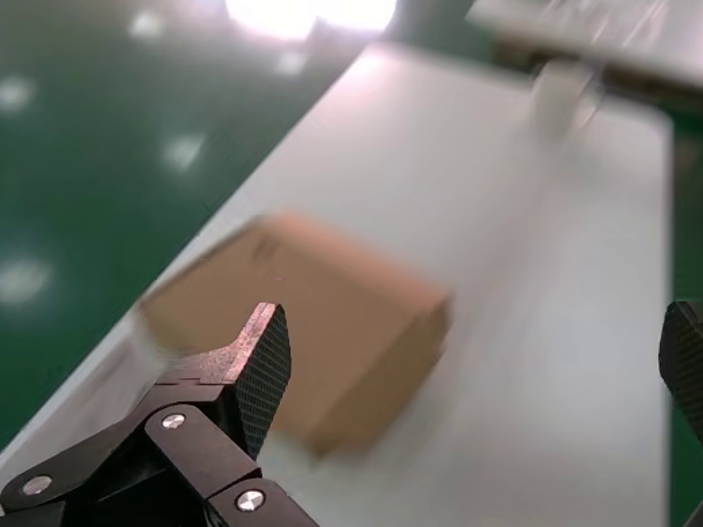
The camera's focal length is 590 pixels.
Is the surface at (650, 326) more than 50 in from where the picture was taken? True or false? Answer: false
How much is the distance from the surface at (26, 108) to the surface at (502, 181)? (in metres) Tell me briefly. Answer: The distance of the surface at (26, 108) from the surface at (502, 181) is about 0.698 m.
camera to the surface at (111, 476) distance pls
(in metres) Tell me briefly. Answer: The z-distance from the camera to the surface at (111, 476) is 0.104 m.
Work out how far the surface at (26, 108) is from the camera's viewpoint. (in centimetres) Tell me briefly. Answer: In camera coordinates, the surface at (26, 108) has a depth of 93.0 cm.
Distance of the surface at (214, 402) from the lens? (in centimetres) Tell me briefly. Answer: The surface at (214, 402) lies at roughly 11.8 cm from the camera.
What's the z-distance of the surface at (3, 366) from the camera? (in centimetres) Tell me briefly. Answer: Looking through the camera, the surface at (3, 366) is about 61.7 cm away.
